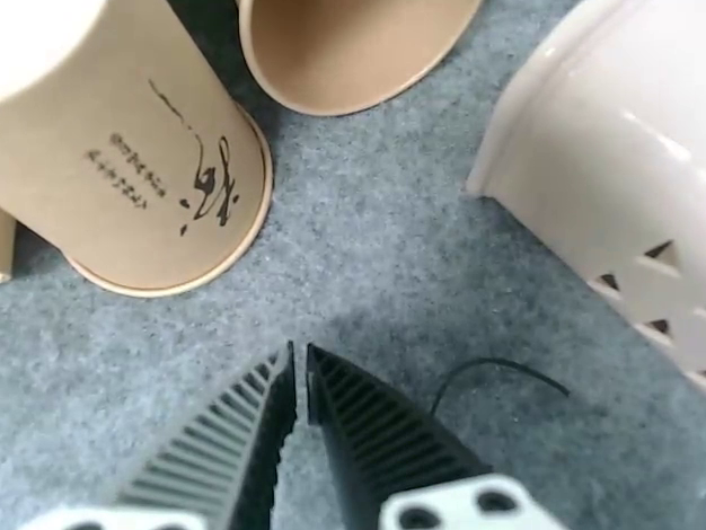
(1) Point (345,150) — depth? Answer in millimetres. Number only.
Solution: 173
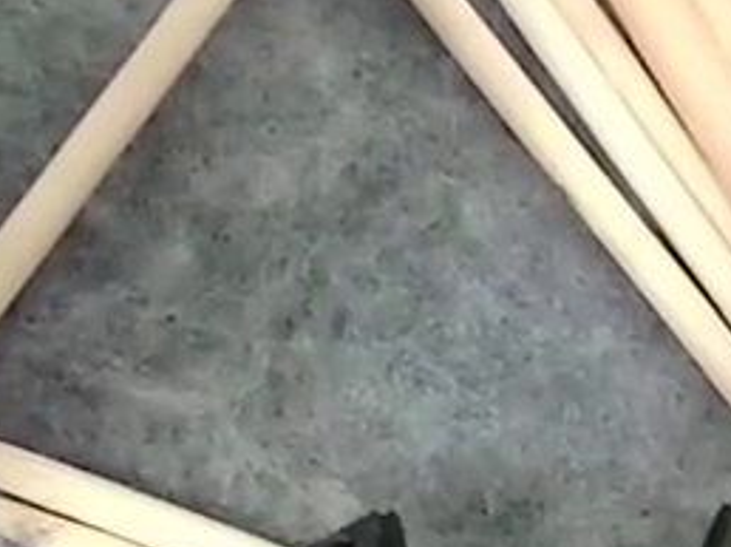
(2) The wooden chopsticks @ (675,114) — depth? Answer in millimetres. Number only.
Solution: 168
